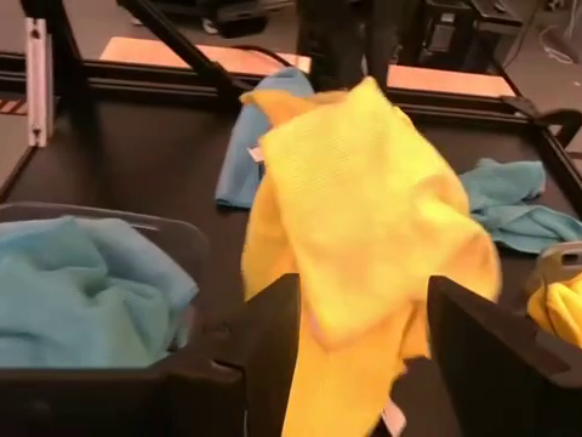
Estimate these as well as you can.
Judging by eye, pixel x=84, y=69 is 58.4 cm from the camera.
Judging by eye, pixel x=149, y=171 is 50.0 cm from the camera.
Judging by eye, pixel x=279, y=350 is 7.6 cm from the camera.
Judging by eye, pixel x=423, y=49 is 203.2 cm from the camera.
Judging by eye, pixel x=452, y=106 is 64.6 cm from the camera.
Judging by eye, pixel x=215, y=145 is 54.2 cm from the camera.
The distance from the camera to pixel x=45, y=101 is 51.3 cm.
